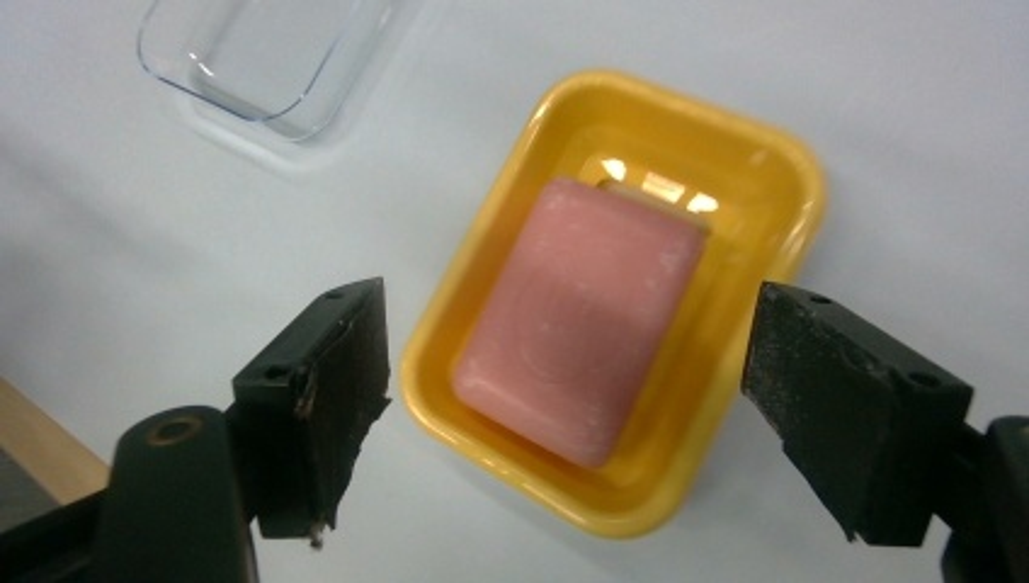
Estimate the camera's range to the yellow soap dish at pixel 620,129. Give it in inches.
7.1 inches.
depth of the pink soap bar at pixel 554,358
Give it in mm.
151 millimeters.
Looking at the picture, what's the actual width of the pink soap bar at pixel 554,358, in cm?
5.0 centimeters.
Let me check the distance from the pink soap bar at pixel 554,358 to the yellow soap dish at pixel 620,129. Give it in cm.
8.3 centimeters.
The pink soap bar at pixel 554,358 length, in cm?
7.8 centimeters.
